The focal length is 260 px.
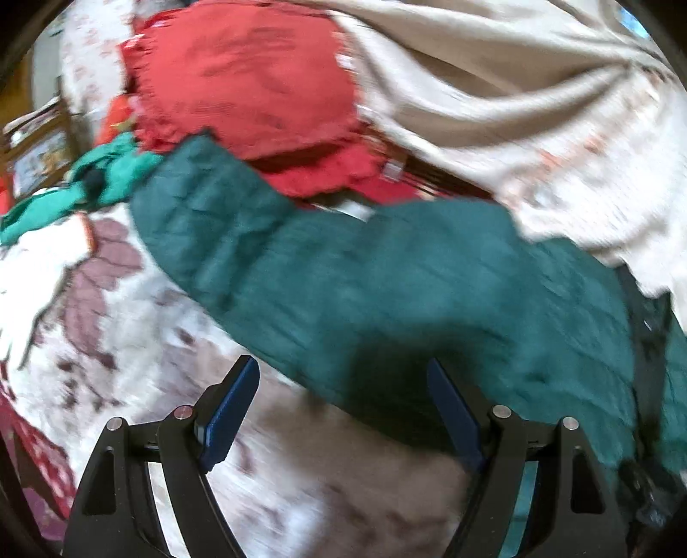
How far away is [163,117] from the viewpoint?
213 mm

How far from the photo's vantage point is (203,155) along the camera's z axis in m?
0.219

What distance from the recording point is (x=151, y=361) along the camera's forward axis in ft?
0.637

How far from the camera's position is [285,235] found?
25.2 cm

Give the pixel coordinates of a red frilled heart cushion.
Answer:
[257,86]

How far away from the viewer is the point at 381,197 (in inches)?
12.75

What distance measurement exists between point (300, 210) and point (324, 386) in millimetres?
195

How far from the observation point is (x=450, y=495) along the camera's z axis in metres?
0.118

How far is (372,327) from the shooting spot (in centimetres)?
16.3

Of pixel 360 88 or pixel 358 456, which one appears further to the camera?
pixel 360 88

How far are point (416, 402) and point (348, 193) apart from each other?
276mm

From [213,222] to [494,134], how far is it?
0.335 metres

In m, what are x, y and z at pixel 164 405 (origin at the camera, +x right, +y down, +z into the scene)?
(-0.146, 0.097, 0.164)

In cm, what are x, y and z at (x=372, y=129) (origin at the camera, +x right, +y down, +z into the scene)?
(3.5, -19.0, 27.6)

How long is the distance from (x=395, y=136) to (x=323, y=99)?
0.327 feet

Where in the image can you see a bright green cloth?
(123,173)

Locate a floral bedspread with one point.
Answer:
(129, 344)

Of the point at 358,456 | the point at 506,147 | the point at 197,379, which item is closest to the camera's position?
the point at 358,456

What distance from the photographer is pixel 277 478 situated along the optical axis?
135 mm
